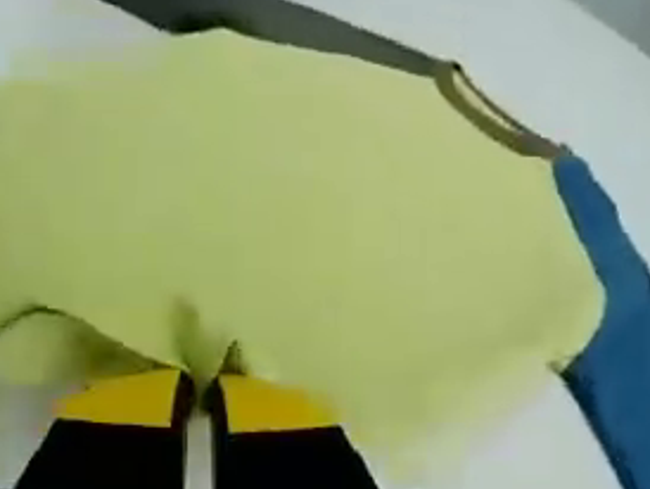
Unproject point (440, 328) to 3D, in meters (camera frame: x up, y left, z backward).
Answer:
(-0.041, -0.055, -0.234)

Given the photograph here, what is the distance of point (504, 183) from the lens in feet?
1.070

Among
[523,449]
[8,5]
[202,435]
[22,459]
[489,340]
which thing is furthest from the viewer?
[8,5]

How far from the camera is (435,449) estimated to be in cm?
19.4

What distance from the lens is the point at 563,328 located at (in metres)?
0.252

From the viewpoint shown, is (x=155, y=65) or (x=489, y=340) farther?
(x=155, y=65)

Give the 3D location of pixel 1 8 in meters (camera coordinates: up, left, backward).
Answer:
(0.181, 0.248, -0.301)

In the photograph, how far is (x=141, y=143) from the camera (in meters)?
0.253

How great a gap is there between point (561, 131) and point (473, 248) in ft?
0.734

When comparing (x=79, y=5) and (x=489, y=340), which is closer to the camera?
(x=489, y=340)

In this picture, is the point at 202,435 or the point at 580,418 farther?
the point at 580,418

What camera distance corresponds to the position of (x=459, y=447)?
7.77 inches

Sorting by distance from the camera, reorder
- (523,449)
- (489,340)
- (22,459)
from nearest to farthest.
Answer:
1. (22,459)
2. (523,449)
3. (489,340)

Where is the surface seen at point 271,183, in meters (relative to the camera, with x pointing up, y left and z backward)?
(0.032, 0.028, -0.263)

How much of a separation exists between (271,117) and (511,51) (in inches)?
14.37

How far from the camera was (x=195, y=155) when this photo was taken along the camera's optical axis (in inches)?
10.20

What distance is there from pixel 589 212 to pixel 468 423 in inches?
8.16

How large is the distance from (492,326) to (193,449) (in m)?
0.151

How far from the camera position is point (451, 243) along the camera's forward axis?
0.274m

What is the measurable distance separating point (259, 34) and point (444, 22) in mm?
253

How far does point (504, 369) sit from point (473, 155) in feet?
0.531

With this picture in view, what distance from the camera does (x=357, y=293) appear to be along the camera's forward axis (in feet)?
0.768

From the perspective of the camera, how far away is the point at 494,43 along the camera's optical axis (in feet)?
1.713
